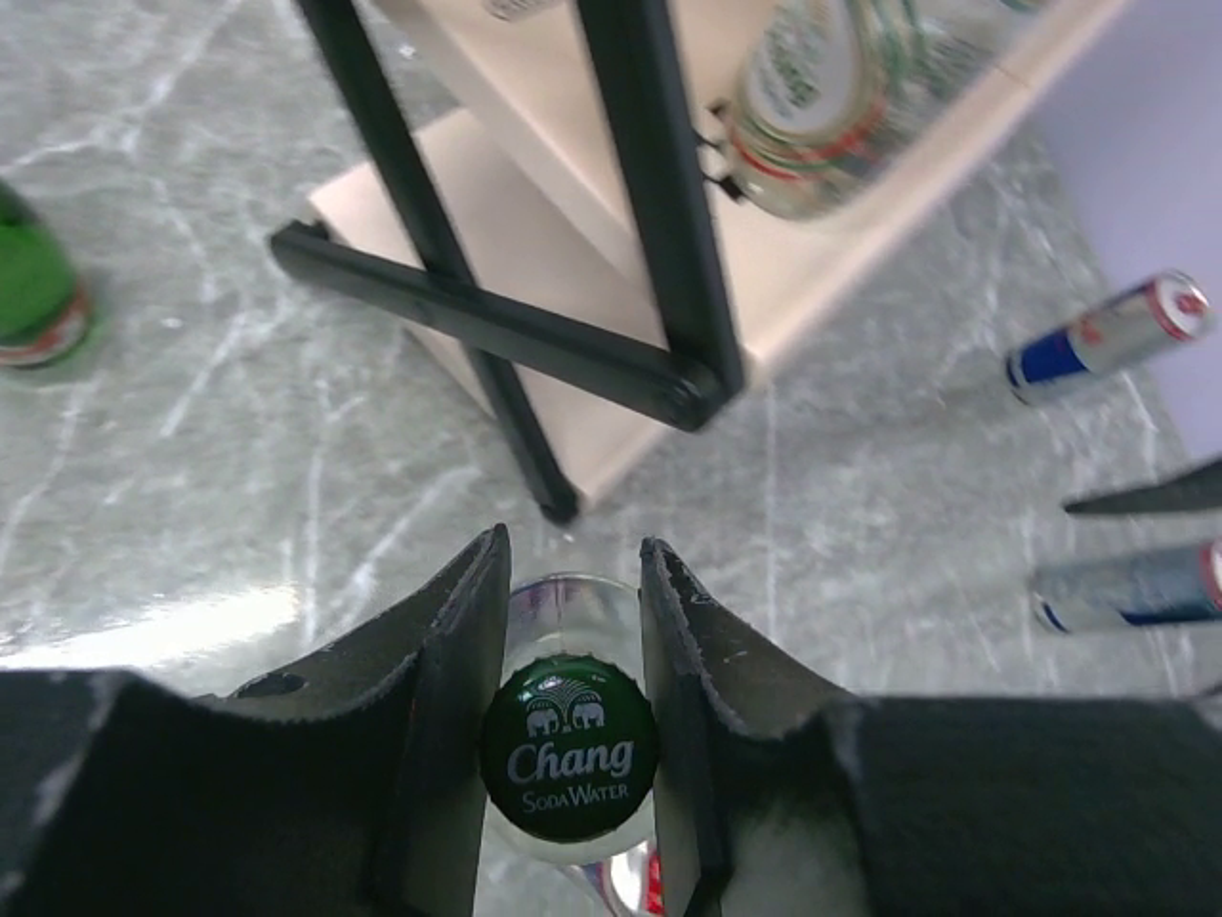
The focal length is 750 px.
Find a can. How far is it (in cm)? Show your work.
Position in the image: (1165, 314)
Edge pixels: (1093, 307), (1119, 369)
Size in pixels = √((1119 − 1093)² + (369 − 307)²) = 67 px
True size ≈ 4.9 cm
Distance from the camera = focal length × true size / size in pixels = 750 × 4.9 / 67 = 54.9 cm
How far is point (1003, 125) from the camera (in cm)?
34.0
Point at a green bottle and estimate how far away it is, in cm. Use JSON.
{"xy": [44, 306], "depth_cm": 34.7}
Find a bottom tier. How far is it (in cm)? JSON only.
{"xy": [527, 256], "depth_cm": 47.3}
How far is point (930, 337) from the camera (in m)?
0.605
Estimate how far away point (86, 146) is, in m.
0.426
